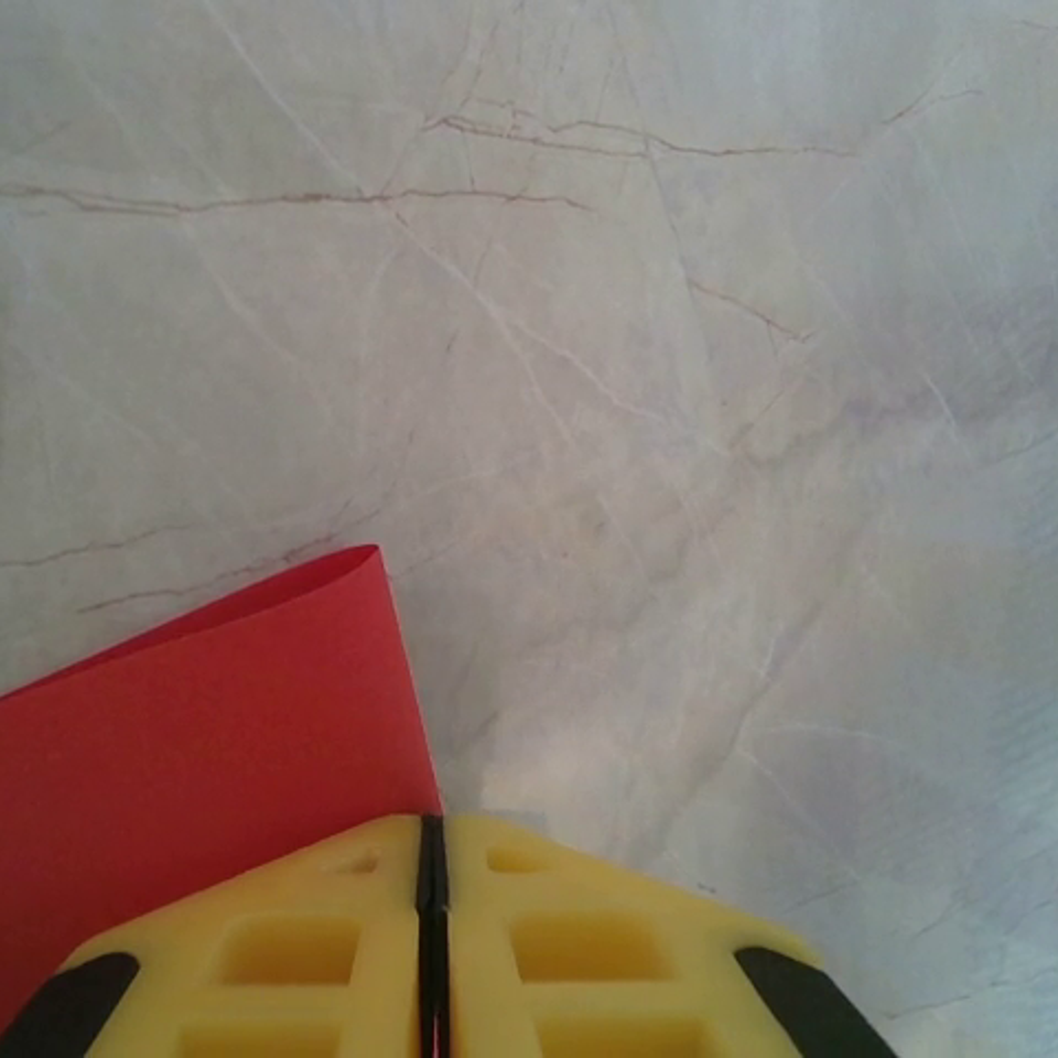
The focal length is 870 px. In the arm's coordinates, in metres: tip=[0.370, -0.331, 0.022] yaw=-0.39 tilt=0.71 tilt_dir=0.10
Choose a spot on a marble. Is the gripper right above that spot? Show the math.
Marble: pixel (697, 331)
Going straight down, the gripper lands at: (421, 853)
Error right in the image ~ 0.041 m
Error up in the image ~ 0.057 m
Image right, in the arm's axes = (cos(yaw), sin(yaw)) = (cos(-0.39), sin(-0.39)) = (0.925, -0.380)
Image up, in the arm's axes = (-sin(yaw), cos(yaw)) = (0.380, 0.925)
Move = error right * image right + error up * image up = 0.041 * (0.925, -0.380) + 0.057 * (0.380, 0.925) = (0.060, 0.037) m
New position = tip + move = (0.370, -0.331) + (0.060, 0.037) = (0.430, -0.294) m
Distance to move = sqrt(0.060**2 + 0.037**2) = 0.070 m
Lined up (within 0.02 m)? 0.070 >= 0.02, so no
